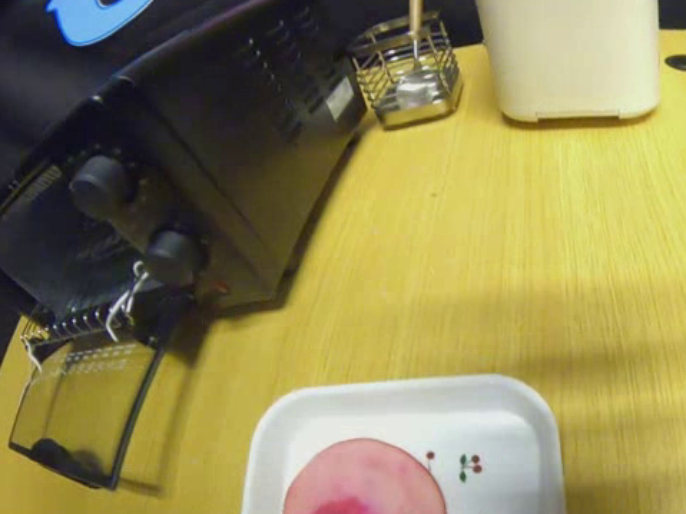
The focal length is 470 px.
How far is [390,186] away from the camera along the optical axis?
36.5cm

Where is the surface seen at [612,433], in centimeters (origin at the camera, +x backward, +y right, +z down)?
(-15.5, 10.7, 8.2)

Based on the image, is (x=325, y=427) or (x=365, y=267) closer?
(x=325, y=427)

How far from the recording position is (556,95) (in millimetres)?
309

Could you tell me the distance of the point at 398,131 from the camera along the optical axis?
43.8 cm

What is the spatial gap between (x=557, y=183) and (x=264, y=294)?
8.08 inches

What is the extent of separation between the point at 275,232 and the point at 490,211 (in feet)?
0.460

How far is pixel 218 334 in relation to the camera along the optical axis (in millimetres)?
341

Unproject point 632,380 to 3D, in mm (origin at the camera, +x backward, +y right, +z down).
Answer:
(-166, 122, 59)

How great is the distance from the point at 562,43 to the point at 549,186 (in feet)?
0.402

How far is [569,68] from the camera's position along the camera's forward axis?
286mm

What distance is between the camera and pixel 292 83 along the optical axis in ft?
1.109

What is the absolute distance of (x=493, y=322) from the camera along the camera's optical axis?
0.741 ft

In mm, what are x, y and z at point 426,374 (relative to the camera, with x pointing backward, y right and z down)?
(-224, 40, 66)

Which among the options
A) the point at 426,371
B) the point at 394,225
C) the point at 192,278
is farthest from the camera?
the point at 394,225

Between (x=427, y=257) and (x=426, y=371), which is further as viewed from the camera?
(x=427, y=257)

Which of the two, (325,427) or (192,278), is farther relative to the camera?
(192,278)

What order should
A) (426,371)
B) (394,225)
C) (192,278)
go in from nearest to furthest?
(426,371), (192,278), (394,225)

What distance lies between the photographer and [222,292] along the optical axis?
312 mm

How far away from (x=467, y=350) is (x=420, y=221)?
0.123 metres

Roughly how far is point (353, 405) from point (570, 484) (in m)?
0.115

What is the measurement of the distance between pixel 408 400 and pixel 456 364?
0.031 m

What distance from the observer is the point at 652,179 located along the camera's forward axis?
24.8 cm
